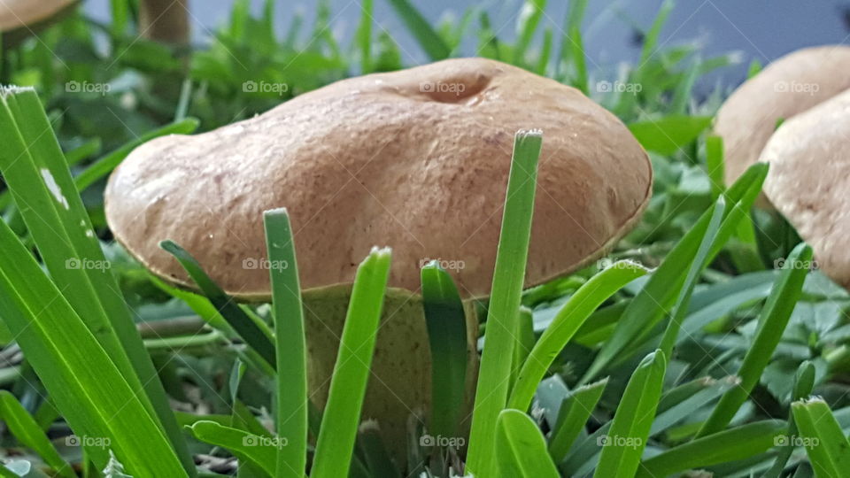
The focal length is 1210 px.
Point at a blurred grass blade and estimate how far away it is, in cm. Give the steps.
Pixel: (675, 273)
Endpoints: (583, 382), (765, 163)
Span in the image = sqrt((765 - 583)**2 + (382 - 163)**2) = 285 px
Real span ~ 6.2 cm
Distance from the camera = focal length * real span / span in the image = 1210 * 6.2 / 285 = 26.3 cm
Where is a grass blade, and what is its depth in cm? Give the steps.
Pixel: (764, 336)
Endpoints: (716, 432), (808, 246)
Span in the image = sqrt((808 - 716)**2 + (432 - 246)**2) = 208 px
Real span ~ 4.2 cm
Distance from the camera = focal length * real span / span in the image = 1210 * 4.2 / 208 = 24.4 cm
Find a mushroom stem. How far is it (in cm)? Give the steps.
Pixel: (389, 360)
Endpoints: (302, 298), (468, 420)
Span in the image = sqrt((468 - 302)**2 + (420 - 298)**2) = 206 px
Real span ~ 4.5 cm
Distance from the camera = focal length * real span / span in the image = 1210 * 4.5 / 206 = 26.4 cm
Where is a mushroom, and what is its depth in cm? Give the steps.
Pixel: (384, 196)
Endpoints: (114, 231), (650, 169)
Span in the image = sqrt((650 - 114)**2 + (231 - 169)**2) = 540 px
Real span ~ 10.4 cm
Distance from the camera = focal length * real span / span in the image = 1210 * 10.4 / 540 = 23.3 cm
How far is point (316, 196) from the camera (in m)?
0.228
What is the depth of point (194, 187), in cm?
23.5
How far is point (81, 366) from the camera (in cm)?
21.4
